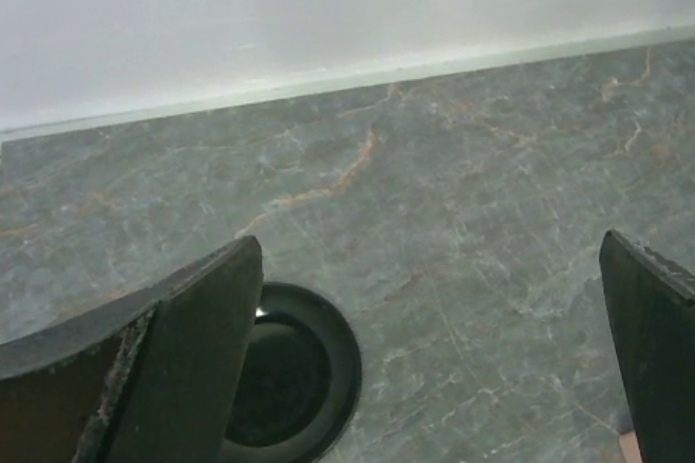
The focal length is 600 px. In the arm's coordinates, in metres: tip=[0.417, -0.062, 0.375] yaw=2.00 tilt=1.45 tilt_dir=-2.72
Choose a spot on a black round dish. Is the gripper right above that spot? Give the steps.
Black round dish: pixel (299, 386)
Going straight down, the gripper lands at: (402, 456)
Error right in the image ≈ -0.083 m
Error up in the image ≈ 0.049 m
Image right, in the arm's axes = (cos(yaw), sin(yaw)) = (cos(2.00), sin(2.00)) = (-0.416, 0.909)
Image up, in the arm's axes = (-sin(yaw), cos(yaw)) = (-0.909, -0.416)
Move = error right * image right + error up * image up = -0.083 * (-0.416, 0.909) + 0.049 * (-0.909, -0.416) = (-0.010, -0.096) m
Target = tip + move = (0.417, -0.062) + (-0.010, -0.096) = (0.407, -0.158) m
Length of the move = sqrt((-0.010)^2 + (-0.096)^2) = 0.097 m
Lined up (within 0.02 m)? 0.097 >= 0.02, so no
